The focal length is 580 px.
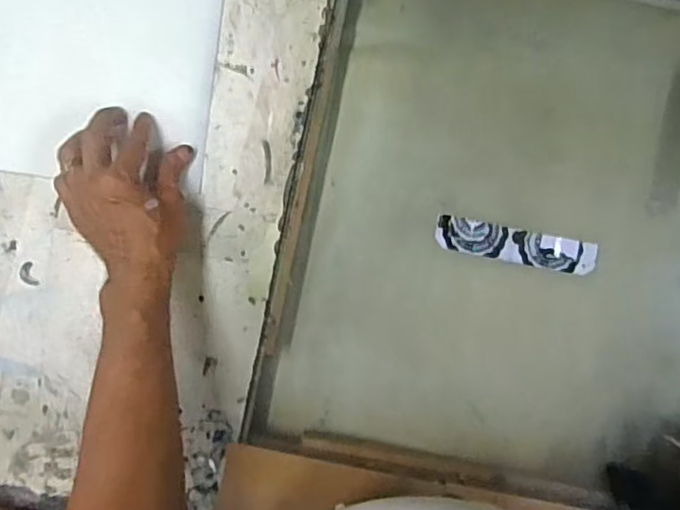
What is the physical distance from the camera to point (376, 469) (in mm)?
554

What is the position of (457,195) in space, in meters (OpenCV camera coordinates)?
(0.123, -0.062, 0.583)

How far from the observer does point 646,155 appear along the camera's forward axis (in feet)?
1.927

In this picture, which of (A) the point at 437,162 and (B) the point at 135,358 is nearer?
(B) the point at 135,358

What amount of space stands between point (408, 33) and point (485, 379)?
0.356m

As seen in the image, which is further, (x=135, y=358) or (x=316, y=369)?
(x=316, y=369)

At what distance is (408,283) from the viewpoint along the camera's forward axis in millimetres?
587

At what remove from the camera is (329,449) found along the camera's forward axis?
556mm

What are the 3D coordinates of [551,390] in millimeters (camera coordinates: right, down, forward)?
(215, 135, 580)

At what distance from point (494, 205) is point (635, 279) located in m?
0.168

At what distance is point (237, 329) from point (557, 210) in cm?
34.6

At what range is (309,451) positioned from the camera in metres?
0.550

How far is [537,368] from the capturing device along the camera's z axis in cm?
58.2

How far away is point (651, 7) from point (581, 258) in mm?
266

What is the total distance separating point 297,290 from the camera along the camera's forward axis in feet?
1.908

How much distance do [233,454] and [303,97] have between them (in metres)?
0.332

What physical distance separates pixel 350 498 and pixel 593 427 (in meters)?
0.248

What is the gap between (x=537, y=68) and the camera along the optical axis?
0.575 meters

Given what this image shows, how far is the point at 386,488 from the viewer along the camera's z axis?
1.805ft

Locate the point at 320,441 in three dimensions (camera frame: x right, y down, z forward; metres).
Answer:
(-0.015, 0.173, 0.559)
